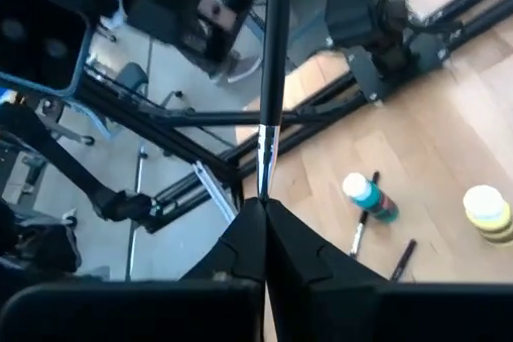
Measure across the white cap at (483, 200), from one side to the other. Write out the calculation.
True span ≈ 2.8 cm
Edges: (483, 185), (485, 216)
Apparent span = √((485 - 483)² + (216 - 185)²) = 31 px
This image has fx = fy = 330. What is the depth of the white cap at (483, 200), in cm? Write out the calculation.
Distance = focal length × true span / apparent span = 330 × 2.8 / 31 = 29.8 cm
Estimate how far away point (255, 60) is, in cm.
232.8
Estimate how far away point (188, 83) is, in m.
2.92
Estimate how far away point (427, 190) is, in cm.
42.1
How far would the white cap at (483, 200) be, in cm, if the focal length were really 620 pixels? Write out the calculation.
Distance = focal length × true span / apparent span = 620 × 2.8 / 31 = 56.0 cm
